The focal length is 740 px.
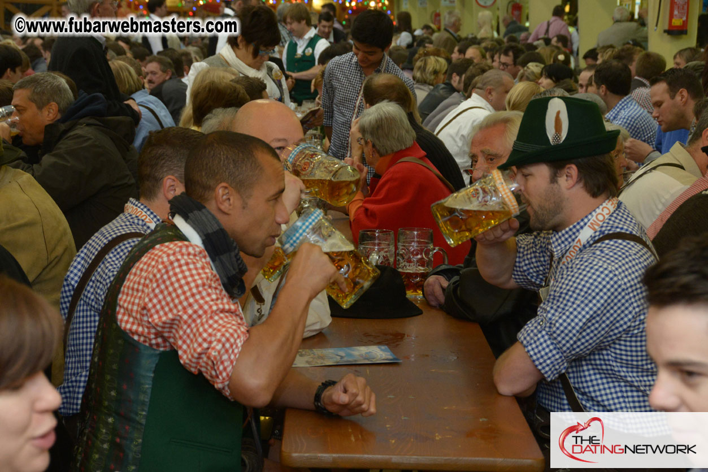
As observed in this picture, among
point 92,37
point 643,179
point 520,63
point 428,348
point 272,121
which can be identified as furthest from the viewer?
point 520,63

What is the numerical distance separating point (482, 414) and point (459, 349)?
0.42 m

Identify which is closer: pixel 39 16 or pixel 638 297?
pixel 638 297

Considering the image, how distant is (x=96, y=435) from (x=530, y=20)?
49.9 ft

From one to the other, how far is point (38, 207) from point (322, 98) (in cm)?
298

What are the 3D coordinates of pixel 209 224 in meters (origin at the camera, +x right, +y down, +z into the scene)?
(-0.31, -0.03, 1.58)

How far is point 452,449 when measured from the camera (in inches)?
60.5

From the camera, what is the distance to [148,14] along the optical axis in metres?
10.2

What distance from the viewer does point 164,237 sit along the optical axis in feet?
5.10

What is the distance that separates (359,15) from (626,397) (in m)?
3.65

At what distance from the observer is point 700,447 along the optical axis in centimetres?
115

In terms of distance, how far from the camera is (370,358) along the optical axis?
2.04m

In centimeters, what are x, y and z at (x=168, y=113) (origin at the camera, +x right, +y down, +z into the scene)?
(-139, -92, 551)

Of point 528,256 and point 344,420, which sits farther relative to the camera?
point 528,256

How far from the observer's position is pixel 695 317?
1062 millimetres

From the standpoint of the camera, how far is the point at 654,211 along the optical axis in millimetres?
3203

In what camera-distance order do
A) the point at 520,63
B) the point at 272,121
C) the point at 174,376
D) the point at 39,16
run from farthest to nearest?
the point at 39,16 → the point at 520,63 → the point at 272,121 → the point at 174,376

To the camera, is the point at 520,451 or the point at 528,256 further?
the point at 528,256

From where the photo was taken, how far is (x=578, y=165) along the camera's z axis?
1933 mm

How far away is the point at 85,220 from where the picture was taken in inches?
134

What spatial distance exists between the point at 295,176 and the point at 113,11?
10.1 ft

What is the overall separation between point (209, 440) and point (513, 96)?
377cm

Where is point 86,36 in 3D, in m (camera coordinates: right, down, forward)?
(-1.53, -1.14, 4.22)
